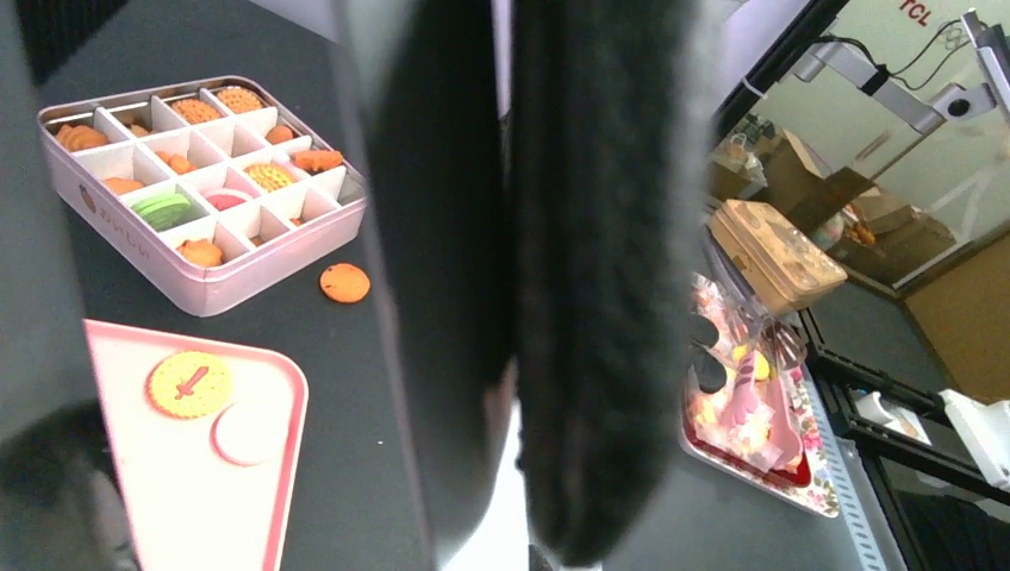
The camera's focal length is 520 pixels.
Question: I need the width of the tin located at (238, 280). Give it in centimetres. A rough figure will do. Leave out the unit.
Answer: 20

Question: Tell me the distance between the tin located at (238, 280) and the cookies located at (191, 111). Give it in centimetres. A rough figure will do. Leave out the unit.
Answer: 18

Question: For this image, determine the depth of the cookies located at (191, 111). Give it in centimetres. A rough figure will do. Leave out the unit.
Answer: 44

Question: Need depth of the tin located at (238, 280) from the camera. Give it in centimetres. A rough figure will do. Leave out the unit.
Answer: 38

